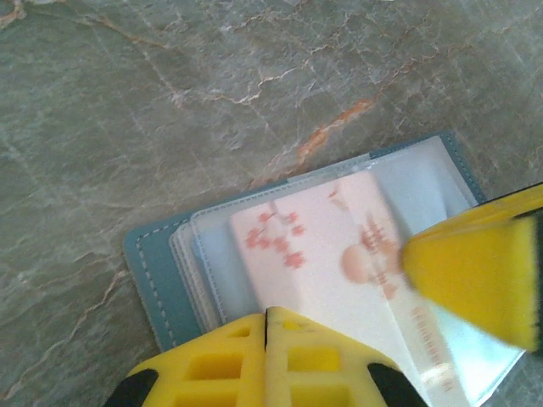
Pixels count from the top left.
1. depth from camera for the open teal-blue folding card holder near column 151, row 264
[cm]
9.7 cm.
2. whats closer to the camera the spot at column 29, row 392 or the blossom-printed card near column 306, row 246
The spot at column 29, row 392.
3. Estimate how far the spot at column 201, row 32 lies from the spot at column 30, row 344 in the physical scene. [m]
0.115 m.
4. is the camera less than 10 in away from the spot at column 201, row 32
Yes.
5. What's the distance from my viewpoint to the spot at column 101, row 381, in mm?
85 mm.
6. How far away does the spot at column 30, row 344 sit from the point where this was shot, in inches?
3.2 in.
